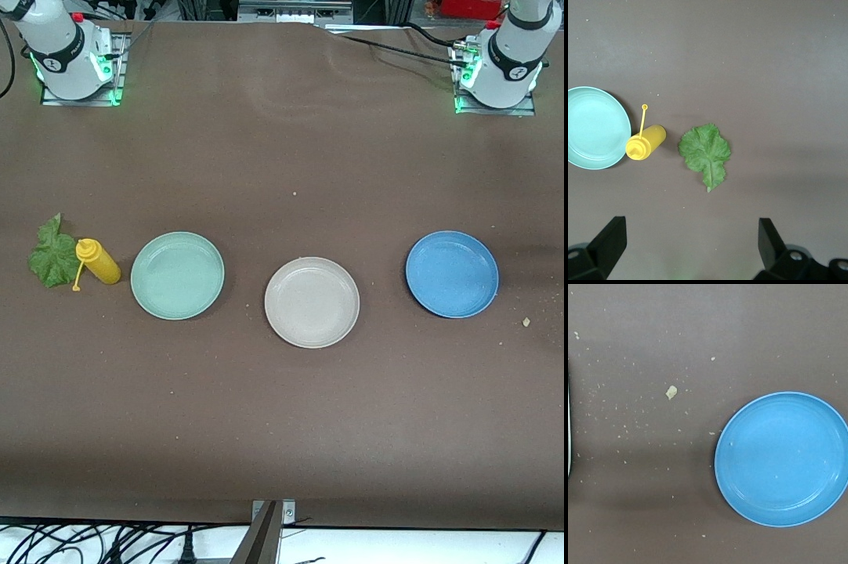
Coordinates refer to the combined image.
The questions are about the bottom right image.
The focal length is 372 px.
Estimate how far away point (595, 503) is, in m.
0.565
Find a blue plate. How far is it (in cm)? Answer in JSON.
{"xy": [785, 458], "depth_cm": 54.1}
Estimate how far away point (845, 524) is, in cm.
56.4
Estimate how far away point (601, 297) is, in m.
0.510
